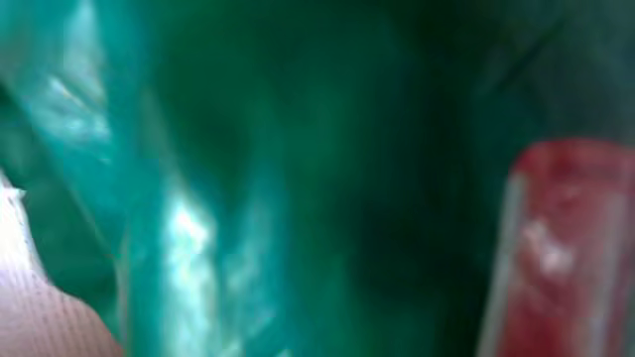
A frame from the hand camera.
Operator: Give the depth of the surface at column 22, row 297 relative to the camera.
Robot: about 14 cm
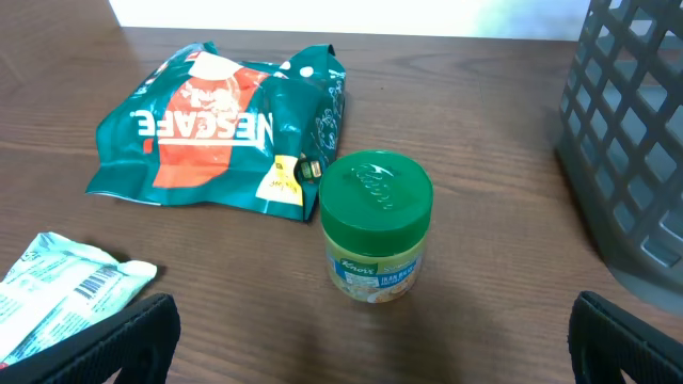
Operator: Give the depth of the green-lidded jar @ column 376, row 226 relative to the camera.
Robot: about 18 cm
